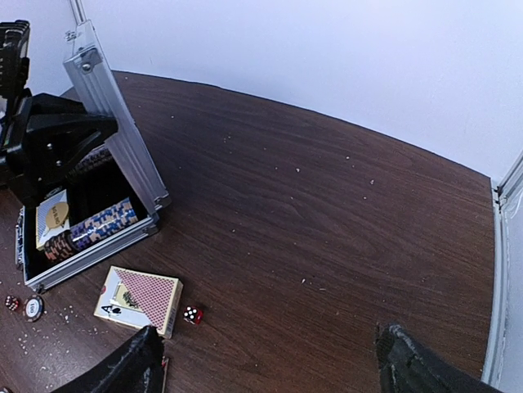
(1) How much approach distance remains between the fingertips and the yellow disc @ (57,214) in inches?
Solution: 8.6 inches
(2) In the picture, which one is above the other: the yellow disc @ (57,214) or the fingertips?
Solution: the yellow disc @ (57,214)
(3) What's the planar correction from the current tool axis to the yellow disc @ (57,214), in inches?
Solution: 11.8 inches to the left, then 2.6 inches down
